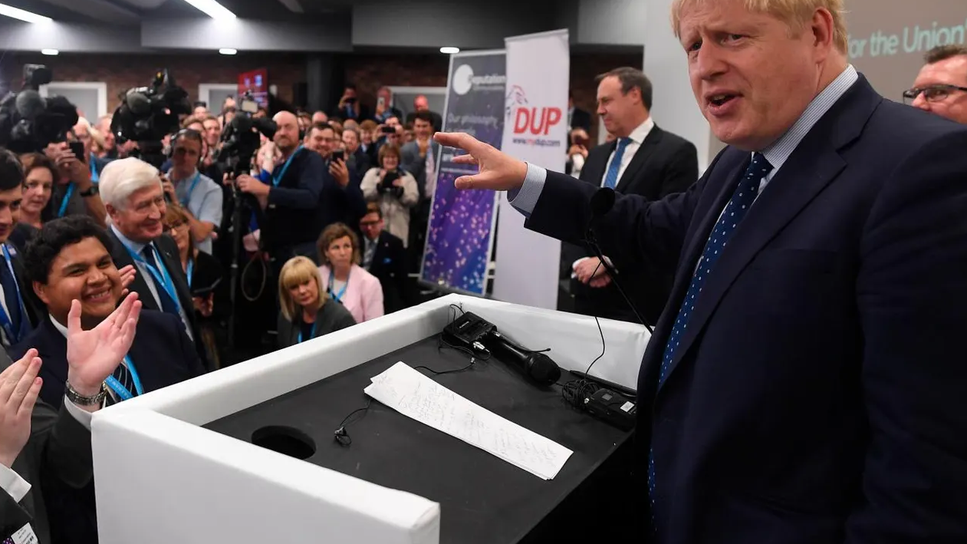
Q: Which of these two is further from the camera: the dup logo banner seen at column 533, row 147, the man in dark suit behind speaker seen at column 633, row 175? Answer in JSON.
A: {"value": "dup logo banner"}
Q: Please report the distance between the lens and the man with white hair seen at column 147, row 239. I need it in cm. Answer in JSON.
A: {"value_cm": 272}
